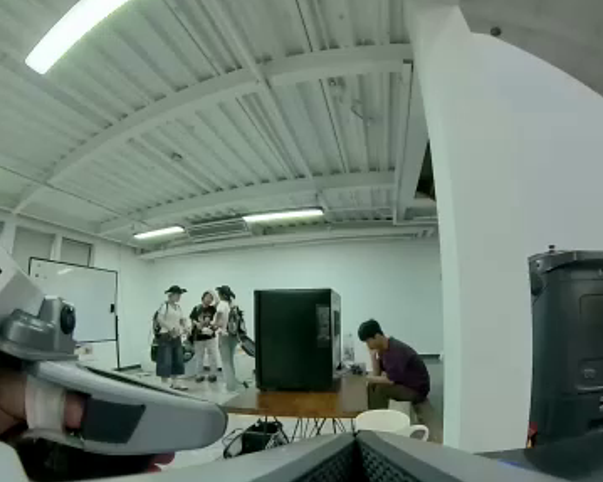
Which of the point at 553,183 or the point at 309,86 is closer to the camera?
the point at 553,183

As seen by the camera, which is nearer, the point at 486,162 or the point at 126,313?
the point at 486,162

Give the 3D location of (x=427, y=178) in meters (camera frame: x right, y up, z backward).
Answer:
(1.585, 0.878, -3.103)

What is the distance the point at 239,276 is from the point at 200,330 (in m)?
1.20

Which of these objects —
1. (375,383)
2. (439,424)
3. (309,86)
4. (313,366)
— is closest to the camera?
(313,366)

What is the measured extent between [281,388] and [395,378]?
1.22 meters

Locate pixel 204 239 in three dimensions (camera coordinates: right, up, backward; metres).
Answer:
(-1.817, 0.072, -4.865)

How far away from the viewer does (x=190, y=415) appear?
114 millimetres

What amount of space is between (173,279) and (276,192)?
3077mm

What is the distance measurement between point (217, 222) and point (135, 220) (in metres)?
1.52

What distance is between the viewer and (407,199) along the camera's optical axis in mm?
3206

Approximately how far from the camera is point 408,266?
154.58 inches

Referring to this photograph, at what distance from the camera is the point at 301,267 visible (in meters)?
4.44

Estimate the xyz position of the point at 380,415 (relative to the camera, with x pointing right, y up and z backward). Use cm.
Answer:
(10.9, -25.7, -30.3)

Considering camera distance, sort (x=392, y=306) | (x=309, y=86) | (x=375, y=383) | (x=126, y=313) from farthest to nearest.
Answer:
(x=126, y=313) > (x=392, y=306) > (x=309, y=86) > (x=375, y=383)

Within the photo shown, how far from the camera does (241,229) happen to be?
4.63 m

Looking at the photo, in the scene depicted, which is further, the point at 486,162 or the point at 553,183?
the point at 553,183

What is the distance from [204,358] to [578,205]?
16.563 ft

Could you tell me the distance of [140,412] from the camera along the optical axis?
100 mm

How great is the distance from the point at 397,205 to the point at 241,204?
7.280ft

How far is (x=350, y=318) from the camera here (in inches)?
155.69

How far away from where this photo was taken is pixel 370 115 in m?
2.32

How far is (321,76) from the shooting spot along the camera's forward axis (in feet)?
5.64
